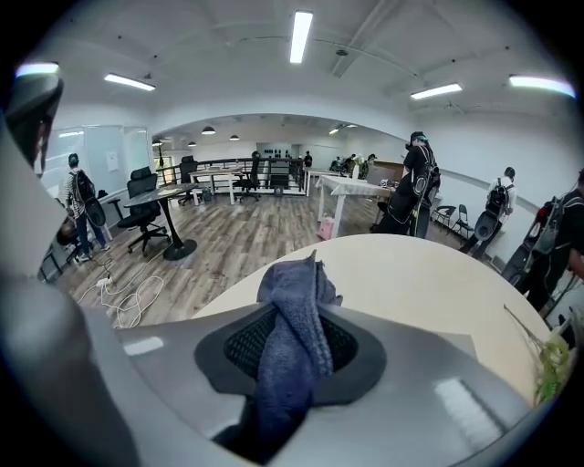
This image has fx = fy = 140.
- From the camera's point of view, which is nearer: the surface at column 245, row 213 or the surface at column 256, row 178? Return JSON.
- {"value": "surface at column 245, row 213"}
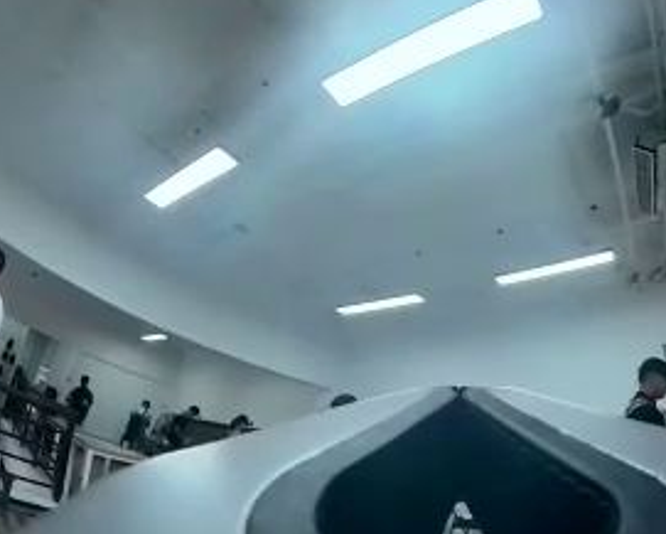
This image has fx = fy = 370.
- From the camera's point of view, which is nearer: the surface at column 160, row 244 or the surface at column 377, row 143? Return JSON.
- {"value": "surface at column 377, row 143"}
